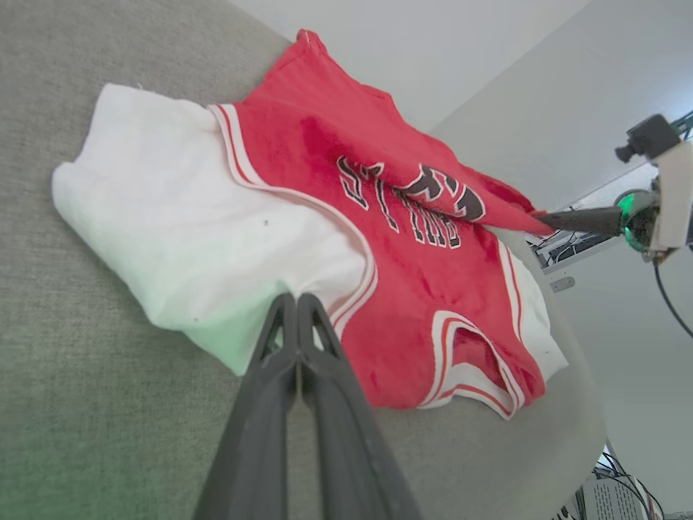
The camera depth at the surface at 198,162 is 0.151 meters.
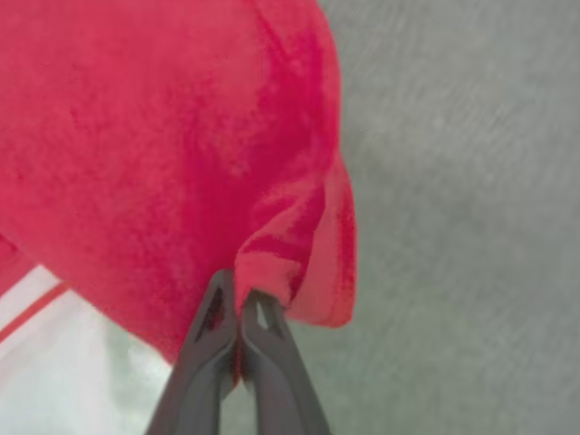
The camera depth at the surface at 348,423 is 0.166 meters.
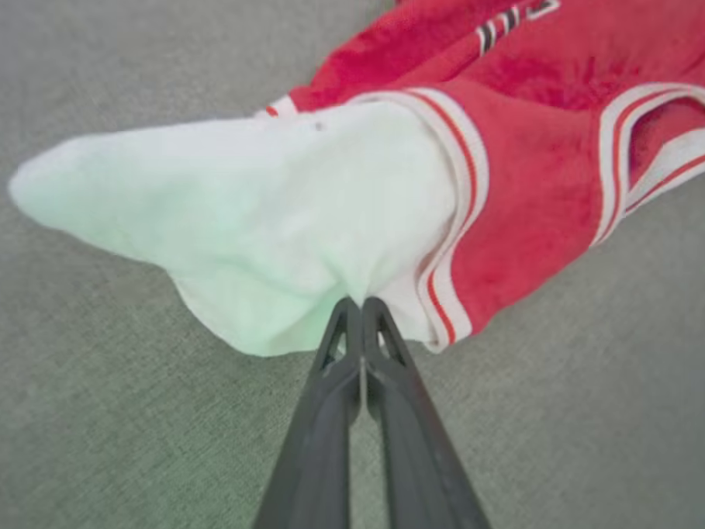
The camera depth at the surface at 59,521 is 0.121 meters.
